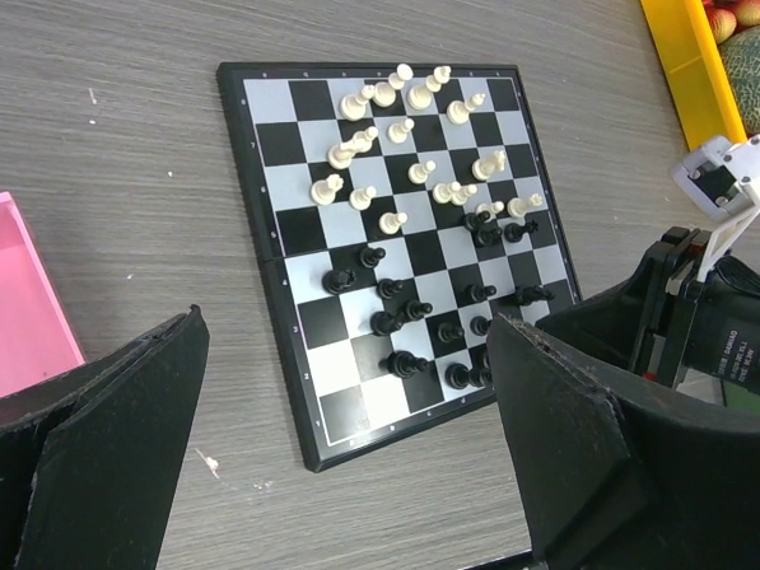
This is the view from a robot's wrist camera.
The displacement taking the white pawn seen at (325, 188) to the pink box seen at (13, 340), expressed in the camera's left/right, up/down and forward/back, is 0.168 m to the left, 0.094 m down and 0.068 m back.
If the pink box seen at (13, 340) were picked up and set down at the board seen at (353, 407), it would have traveled across the image to the right.
The way the board seen at (353, 407) must go, vertically in the frame, to land at the white pawn is up.
